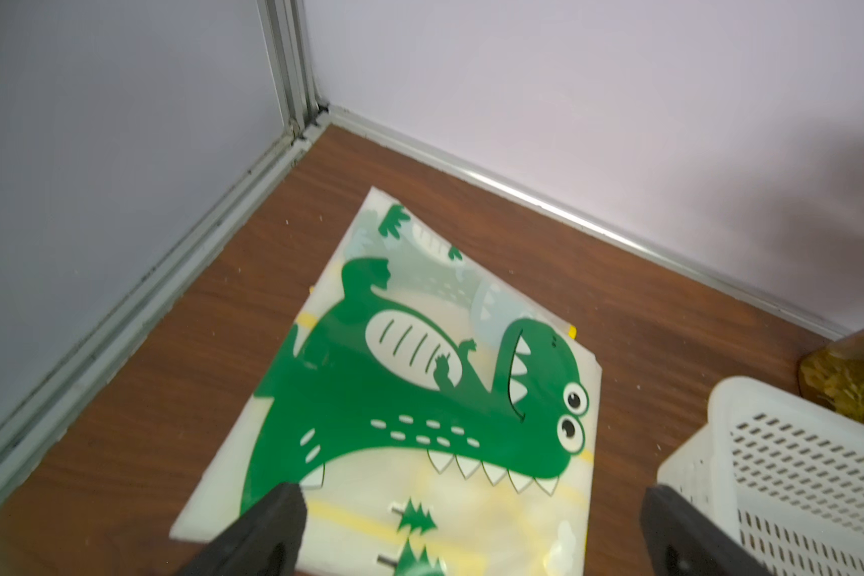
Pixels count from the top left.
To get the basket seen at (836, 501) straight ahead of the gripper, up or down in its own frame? Down.
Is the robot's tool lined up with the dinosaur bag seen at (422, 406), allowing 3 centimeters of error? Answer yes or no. No.
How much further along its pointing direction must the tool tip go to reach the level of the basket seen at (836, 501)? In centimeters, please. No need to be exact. 11 centimeters.
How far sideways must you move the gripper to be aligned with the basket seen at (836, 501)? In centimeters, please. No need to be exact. Right: 29 centimeters.
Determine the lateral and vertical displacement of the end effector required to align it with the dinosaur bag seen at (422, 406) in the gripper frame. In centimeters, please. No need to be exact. Left: 3 centimeters, down: 7 centimeters.
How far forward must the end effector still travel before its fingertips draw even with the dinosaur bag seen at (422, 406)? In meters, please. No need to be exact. 0.10 meters.
